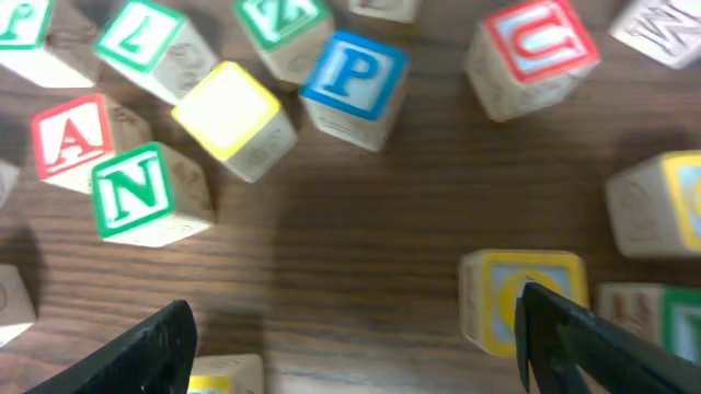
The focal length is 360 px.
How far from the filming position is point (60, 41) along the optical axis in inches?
6.16

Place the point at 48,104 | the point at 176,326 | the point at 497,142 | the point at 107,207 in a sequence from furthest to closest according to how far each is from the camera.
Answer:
the point at 48,104 > the point at 497,142 > the point at 107,207 > the point at 176,326

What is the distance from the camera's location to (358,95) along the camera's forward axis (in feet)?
0.412

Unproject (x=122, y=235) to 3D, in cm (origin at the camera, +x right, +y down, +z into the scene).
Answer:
(-8.0, 1.4, 12.6)

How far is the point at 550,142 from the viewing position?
0.473 ft

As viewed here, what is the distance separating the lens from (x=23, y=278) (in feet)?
0.514

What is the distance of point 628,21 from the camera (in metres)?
0.141

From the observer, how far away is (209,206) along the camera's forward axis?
0.496ft

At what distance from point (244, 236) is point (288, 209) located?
2.2 cm

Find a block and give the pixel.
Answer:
[75,138]

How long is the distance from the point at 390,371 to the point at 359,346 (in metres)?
0.014

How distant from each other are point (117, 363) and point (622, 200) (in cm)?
15.8

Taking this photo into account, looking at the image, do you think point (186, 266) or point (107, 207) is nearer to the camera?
point (107, 207)

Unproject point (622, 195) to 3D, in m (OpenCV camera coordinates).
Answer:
(0.100, 0.000, 0.128)

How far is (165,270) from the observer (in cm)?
15.0

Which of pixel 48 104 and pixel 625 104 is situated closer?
pixel 625 104

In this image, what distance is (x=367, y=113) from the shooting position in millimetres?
123

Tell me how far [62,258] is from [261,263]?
0.302ft
